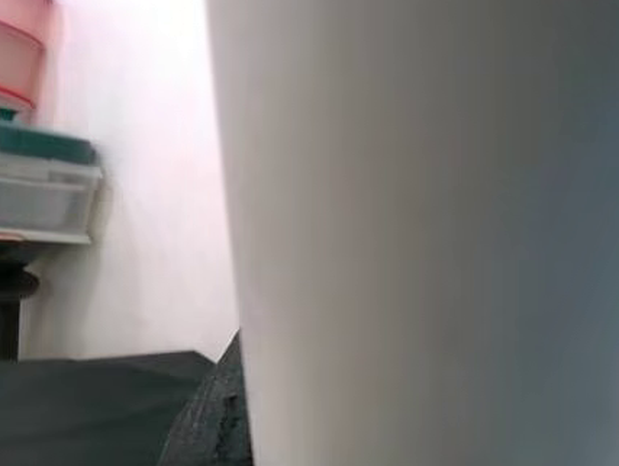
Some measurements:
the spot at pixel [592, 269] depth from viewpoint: 4 cm
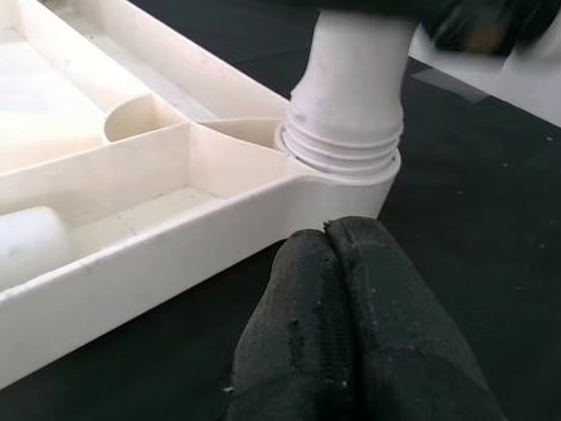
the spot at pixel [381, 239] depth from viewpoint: 8 cm
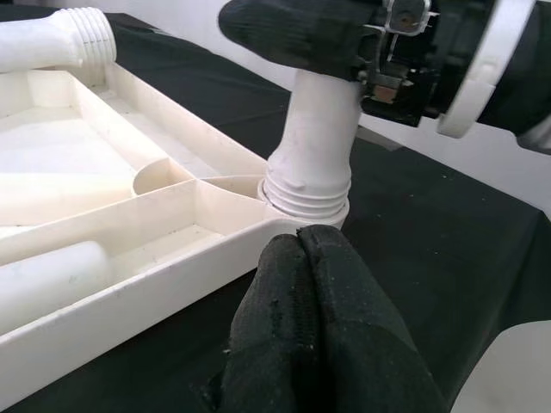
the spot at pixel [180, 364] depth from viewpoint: 16 cm
